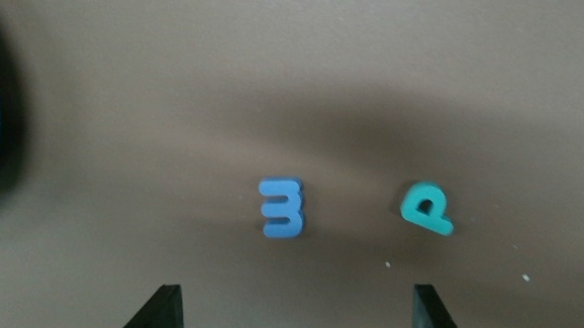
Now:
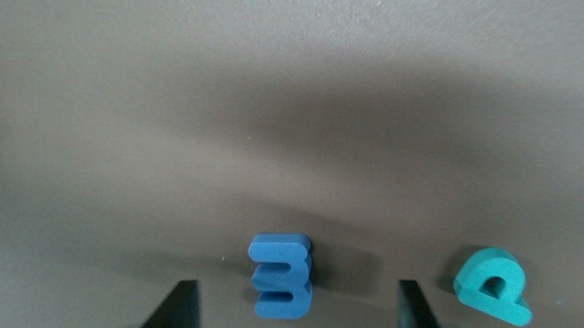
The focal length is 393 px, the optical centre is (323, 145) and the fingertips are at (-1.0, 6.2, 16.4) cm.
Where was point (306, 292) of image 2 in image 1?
[299, 216]
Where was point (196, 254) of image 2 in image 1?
[221, 198]
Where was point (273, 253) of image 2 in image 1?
[276, 189]
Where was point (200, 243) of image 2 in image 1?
[224, 186]
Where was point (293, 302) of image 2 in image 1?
[290, 224]
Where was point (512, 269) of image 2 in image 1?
[437, 194]
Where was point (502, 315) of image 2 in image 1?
[432, 227]
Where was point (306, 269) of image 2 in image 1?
[299, 200]
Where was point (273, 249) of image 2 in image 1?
[276, 186]
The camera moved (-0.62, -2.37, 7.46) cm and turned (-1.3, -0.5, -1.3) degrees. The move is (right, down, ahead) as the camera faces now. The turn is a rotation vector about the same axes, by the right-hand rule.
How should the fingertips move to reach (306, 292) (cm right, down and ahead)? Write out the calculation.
Same point in image 1: (299, 216)
Lens distortion: small
With the camera's turn undone = (299, 216) rotated by (1.3, 0.5, 1.3) degrees = (301, 206)
Disparity in y = 206 - 292 = -86 px
Pixels from centre = 206 - 145 = 61 px
Depth = (focal length * move down - pixels from centre * move ahead) / disparity = (393 * (-2.37) - 61 * 7.46) / (-86) = (-931.41 - 455.06) / (-86) = -1386.47 / (-86) = 16.1 cm
Right of the camera = (x - centre x) * depth / focal length = (306 - 323) * 16.1 / 393 = -0.7 cm
Down from the camera = (y - centre y) * depth / focal length = (292 - 145) * 16.1 / 393 = 6.0 cm
From the fingertips = (right, down, depth) - fingertips = (-0.7, 6.0, 16.1) - (-1.0, 6.2, 16.4) = (0.3, -0.2, -0.3) cm
Between the fingers? yes
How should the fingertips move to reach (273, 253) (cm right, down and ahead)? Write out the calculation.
Same point in image 1: (276, 189)
Lens distortion: small
With the camera's turn undone = (276, 189) rotated by (1.3, 0.5, 1.3) degrees = (279, 179)
Disparity in y = 179 - 253 = -74 px
Pixels from centre = 179 - 145 = 34 px
Depth = (focal length * move down - pixels from centre * move ahead) / disparity = (393 * (-2.37) - 34 * 7.46) / (-74) = (-931.41 - 253.64) / (-74) = -1185.05 / (-74) = 16.0 cm
Right of the camera = (x - centre x) * depth / focal length = (273 - 323) * 16.0 / 393 = -2.0 cm
Down from the camera = (y - centre y) * depth / focal length = (253 - 145) * 16.0 / 393 = 4.4 cm
From the fingertips = (right, down, depth) - fingertips = (-2.0, 4.4, 16.0) - (-1.0, 6.2, 16.4) = (-1.0, -1.8, -0.4) cm
Between the fingers? no
